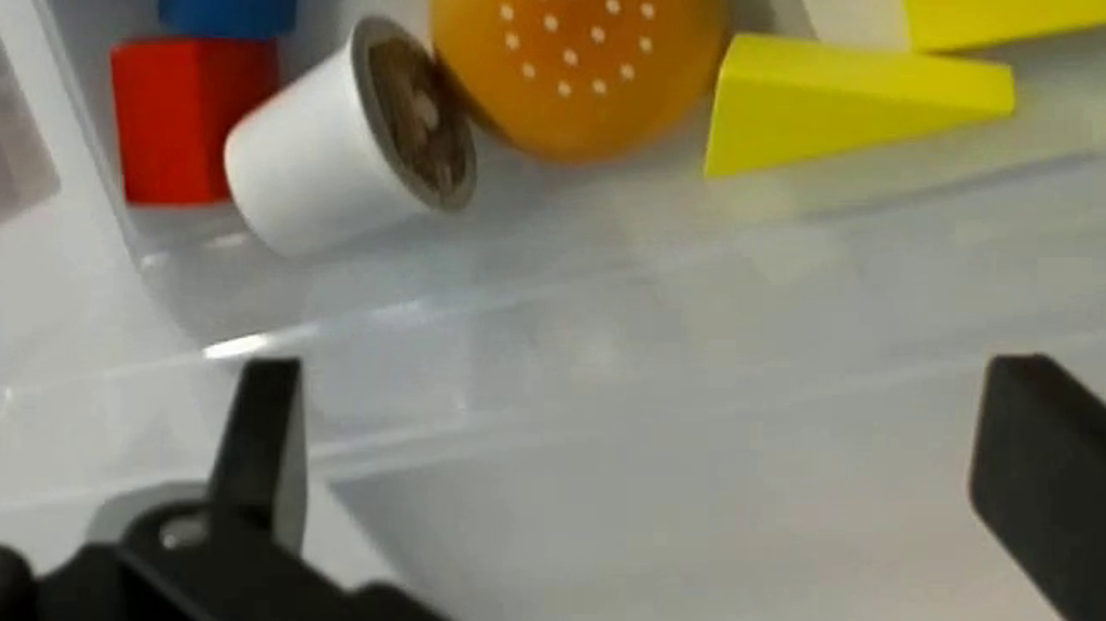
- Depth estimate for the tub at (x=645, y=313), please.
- approx. 12.8 inches
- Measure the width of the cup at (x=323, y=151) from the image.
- approx. 1.6 inches
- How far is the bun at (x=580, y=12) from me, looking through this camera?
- approx. 10.8 inches
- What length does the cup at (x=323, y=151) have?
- approx. 2.3 inches
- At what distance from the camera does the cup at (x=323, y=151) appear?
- approx. 11.3 inches
